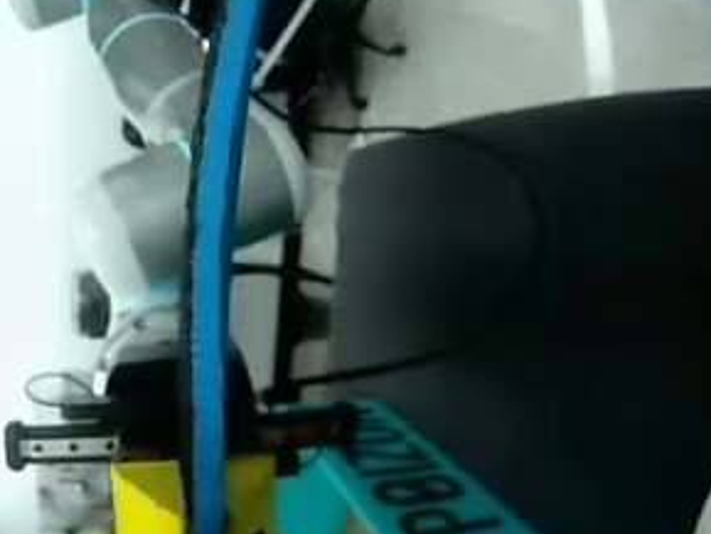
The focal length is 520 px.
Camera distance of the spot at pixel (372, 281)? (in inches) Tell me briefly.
Approximately 31.5 inches.

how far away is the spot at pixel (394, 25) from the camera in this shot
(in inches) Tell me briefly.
88.1 inches from the camera.

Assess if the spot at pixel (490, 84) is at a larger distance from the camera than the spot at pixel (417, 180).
Yes.

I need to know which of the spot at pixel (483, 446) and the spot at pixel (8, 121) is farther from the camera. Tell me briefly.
The farther one is the spot at pixel (8, 121).

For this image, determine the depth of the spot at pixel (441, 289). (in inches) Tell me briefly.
Maybe 25.0 inches.

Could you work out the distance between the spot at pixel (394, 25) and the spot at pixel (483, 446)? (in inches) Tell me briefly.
Roughly 84.4 inches in a straight line.

